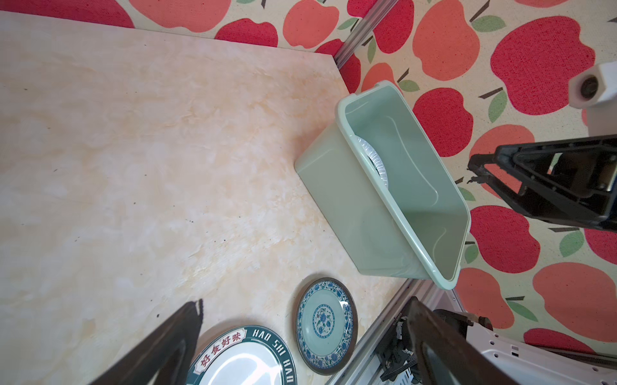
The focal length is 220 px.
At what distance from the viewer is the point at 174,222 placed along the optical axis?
1.114ft

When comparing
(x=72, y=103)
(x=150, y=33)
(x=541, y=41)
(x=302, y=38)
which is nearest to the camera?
(x=72, y=103)

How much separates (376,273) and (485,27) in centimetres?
59.8

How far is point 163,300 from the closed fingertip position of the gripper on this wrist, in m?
0.30

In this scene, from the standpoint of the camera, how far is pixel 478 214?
617mm

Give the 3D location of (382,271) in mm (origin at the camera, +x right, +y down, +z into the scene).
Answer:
(163, 163, 451)

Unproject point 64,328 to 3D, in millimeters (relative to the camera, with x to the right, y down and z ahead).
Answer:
(-275, 150, 248)

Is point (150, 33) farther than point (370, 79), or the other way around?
point (370, 79)

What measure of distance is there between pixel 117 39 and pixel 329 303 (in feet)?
1.99

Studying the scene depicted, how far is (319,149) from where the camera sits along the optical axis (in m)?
0.41

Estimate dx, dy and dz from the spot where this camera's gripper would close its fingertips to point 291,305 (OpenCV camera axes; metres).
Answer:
(-0.024, 0.152, 0.304)

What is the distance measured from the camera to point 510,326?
0.63 meters

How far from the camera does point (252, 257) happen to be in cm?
38.7

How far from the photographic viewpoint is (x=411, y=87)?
2.173 feet

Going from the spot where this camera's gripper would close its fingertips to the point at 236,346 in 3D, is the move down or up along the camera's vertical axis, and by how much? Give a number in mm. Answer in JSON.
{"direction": "down", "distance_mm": 176}

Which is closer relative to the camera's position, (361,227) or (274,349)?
(274,349)

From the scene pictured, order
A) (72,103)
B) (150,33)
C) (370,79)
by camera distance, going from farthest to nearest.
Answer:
(370,79), (150,33), (72,103)

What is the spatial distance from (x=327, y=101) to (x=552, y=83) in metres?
0.50

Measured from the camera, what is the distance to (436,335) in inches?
2.99

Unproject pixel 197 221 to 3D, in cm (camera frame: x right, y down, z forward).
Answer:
(-17.8, 5.0, 35.8)

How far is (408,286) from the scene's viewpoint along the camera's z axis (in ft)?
1.96

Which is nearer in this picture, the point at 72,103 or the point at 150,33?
the point at 72,103

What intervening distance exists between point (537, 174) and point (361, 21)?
710 millimetres

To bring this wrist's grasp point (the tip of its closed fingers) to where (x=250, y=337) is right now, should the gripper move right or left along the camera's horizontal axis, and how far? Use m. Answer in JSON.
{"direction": "left", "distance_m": 0.085}

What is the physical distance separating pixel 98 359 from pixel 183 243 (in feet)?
0.48

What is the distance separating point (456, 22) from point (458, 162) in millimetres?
338

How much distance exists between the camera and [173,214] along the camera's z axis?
0.34 meters
